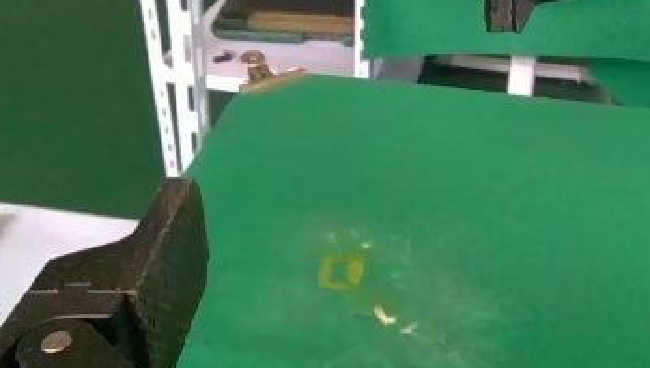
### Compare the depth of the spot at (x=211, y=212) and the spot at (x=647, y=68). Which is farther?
the spot at (x=647, y=68)

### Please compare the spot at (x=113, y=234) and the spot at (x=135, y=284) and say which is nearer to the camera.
the spot at (x=135, y=284)

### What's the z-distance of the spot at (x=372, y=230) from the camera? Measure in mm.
approximately 609 mm

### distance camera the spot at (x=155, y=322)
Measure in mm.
approximately 131 mm

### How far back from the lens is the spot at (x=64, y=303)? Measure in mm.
approximately 122 mm

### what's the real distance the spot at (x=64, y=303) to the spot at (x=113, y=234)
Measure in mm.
approximately 660 mm

